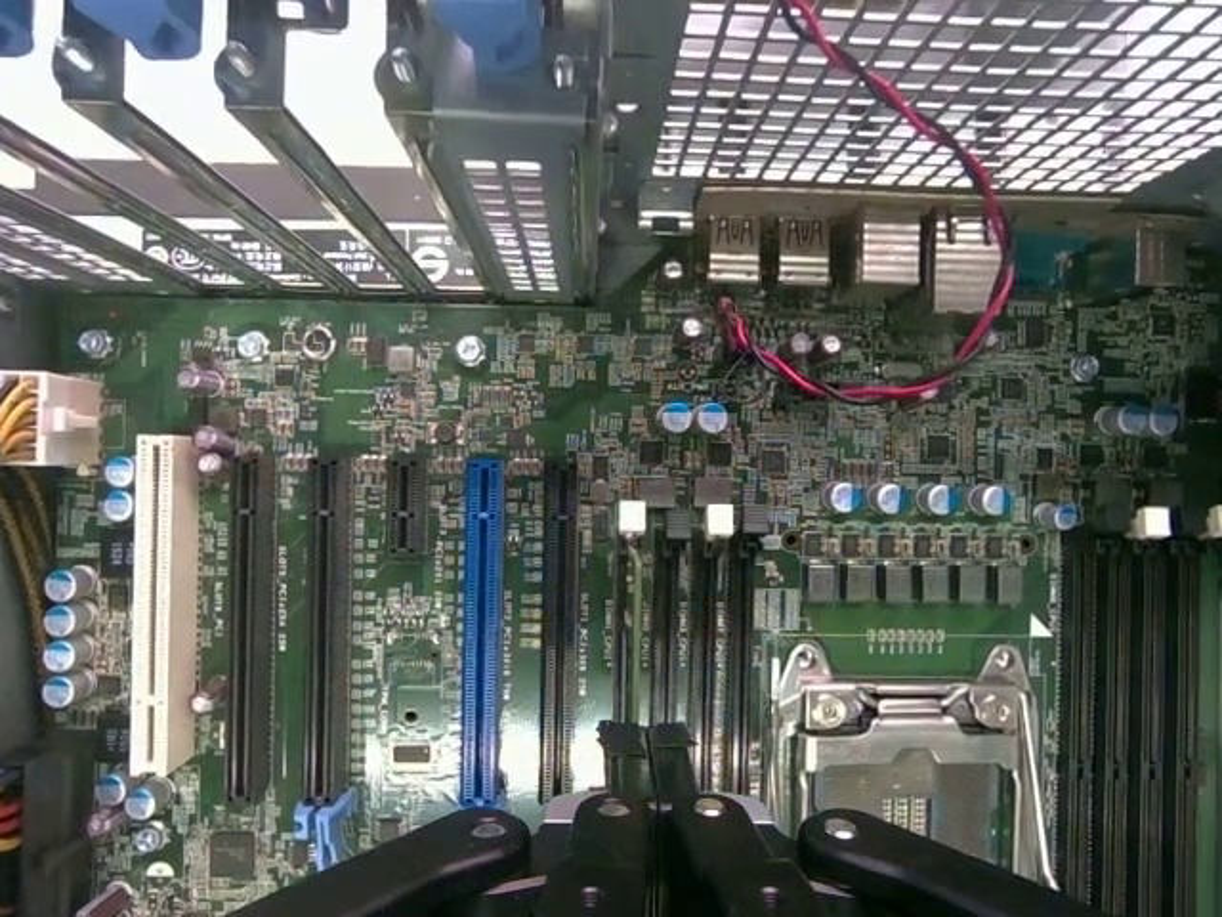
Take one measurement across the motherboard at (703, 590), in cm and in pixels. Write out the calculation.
Physical size: about 31.2 cm
Edges: (96, 606), (1208, 577)
Size in the image = sqrt((1208 - 96)^2 + (606 - 577)^2) = 1112 px
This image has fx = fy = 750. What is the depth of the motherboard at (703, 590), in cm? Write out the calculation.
Distance = focal length * physical size / size in the image = 750 * 31.2 / 1112 = 21.0 cm
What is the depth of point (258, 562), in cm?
20.3
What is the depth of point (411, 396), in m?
0.207
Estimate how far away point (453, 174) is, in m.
0.117
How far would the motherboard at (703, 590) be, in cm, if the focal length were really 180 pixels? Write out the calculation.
Distance = focal length * physical size / size in the image = 180 * 31.2 / 1112 = 5.1 cm
